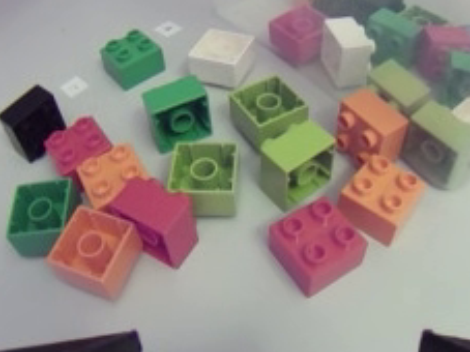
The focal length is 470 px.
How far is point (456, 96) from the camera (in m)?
0.193
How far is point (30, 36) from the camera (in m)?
0.327
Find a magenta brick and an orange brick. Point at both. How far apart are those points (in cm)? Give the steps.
Magenta brick: pixel (315, 243), depth: about 19.8 cm
Orange brick: pixel (379, 195), depth: about 21.7 cm
Gap across the image: about 3.8 cm
Depth gap = 21.7 - 19.8 = 1.9 cm
Total distance = sqrt(gap across the image^2 + depth gap^2) = sqrt(3.8^2 + 1.9^2) = 4.2 cm
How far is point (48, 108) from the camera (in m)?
0.238
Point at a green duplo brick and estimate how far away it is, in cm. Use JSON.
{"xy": [44, 206], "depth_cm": 21.2}
